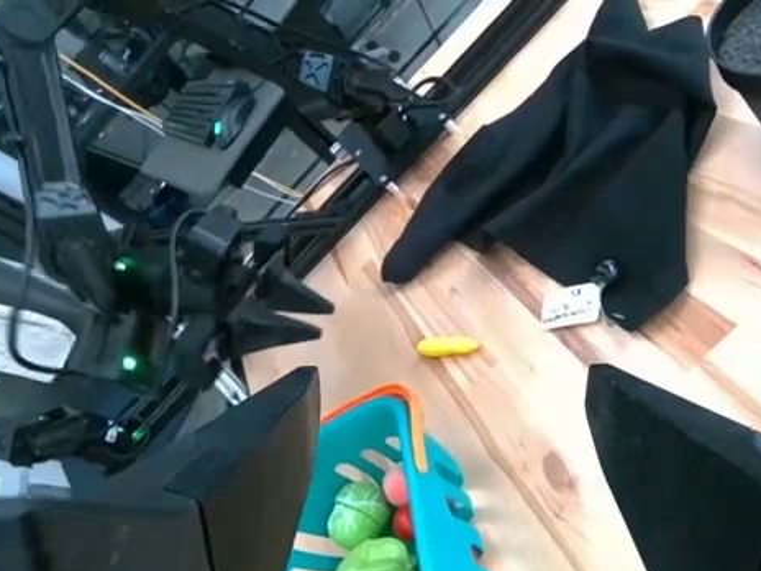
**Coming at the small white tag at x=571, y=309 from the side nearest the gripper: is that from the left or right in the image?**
left

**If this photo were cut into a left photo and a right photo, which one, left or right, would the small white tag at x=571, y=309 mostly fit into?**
right

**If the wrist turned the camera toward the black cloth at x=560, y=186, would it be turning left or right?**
right

